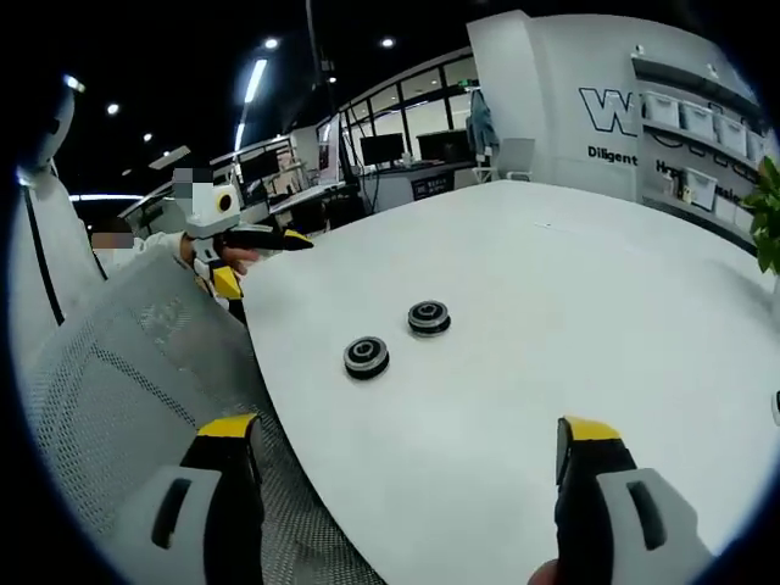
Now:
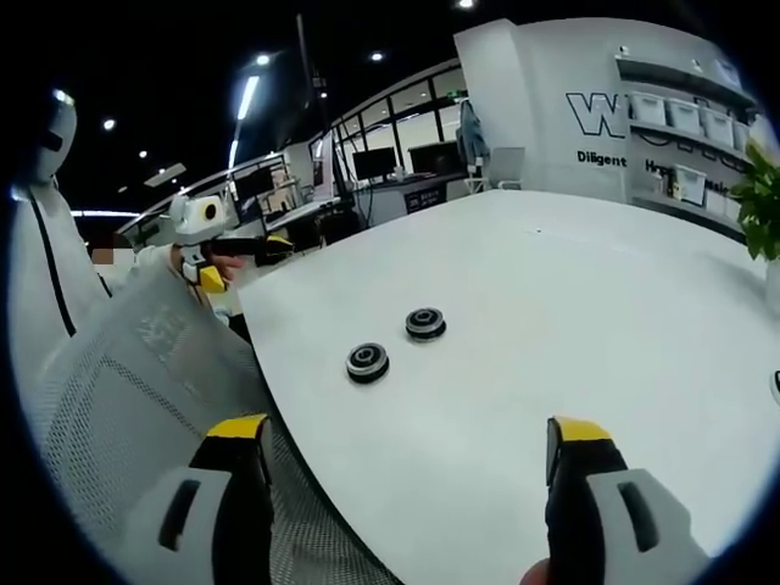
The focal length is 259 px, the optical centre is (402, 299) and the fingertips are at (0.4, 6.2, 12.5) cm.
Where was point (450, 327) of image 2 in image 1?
[453, 321]
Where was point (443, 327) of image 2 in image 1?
[447, 322]
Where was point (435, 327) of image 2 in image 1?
[439, 321]
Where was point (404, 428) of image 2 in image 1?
[403, 428]
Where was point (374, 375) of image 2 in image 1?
[373, 370]
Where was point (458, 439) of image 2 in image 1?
[461, 441]
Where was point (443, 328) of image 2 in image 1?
[447, 323]
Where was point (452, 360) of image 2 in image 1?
[456, 356]
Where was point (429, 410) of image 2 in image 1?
[430, 410]
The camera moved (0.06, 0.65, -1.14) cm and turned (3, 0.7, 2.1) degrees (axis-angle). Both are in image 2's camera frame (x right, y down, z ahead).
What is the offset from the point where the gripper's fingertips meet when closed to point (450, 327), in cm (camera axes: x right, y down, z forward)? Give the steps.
Same point in image 1: (453, 321)
Lens distortion: small
Corrected for the turn = (453, 321) rotated by (-3, -0.7, -2.1) degrees = (451, 333)
Parallax in y = 333 − 327 = 6 px, too small to triangulate
Estimated depth ≈ 29.0 cm
Right of the camera = (x − centre x) × depth / focal length = (450 − 402) × 29.0 / 259 = 5.4 cm
Down from the camera = (y − centre y) × depth / focal length = (327 − 299) × 29.0 / 259 = 3.1 cm
From the fingertips = (right, down, depth) − fingertips = (5.4, 3.1, 29.0) − (0.4, 6.2, 12.5) = (5.0, -3.1, 16.5) cm
Between the fingers? no
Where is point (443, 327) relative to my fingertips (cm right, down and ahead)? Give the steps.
Same point in image 1: (447, 322)
Lens distortion: small
Corrected for the turn = (447, 322) rotated by (-3, -0.7, -2.1) degrees = (445, 334)
Parallax in y = 334 − 327 = 7 px, too small to triangulate
Estimated depth ≈ 27.8 cm
Right of the camera = (x − centre x) × depth / focal length = (443 − 402) × 27.8 / 259 = 4.4 cm
Down from the camera = (y − centre y) × depth / focal length = (327 − 299) × 27.8 / 259 = 3.0 cm
From the fingertips = (right, down, depth) − fingertips = (4.4, 3.0, 27.8) − (0.4, 6.2, 12.5) = (4.0, -3.2, 15.3) cm
Between the fingers? no
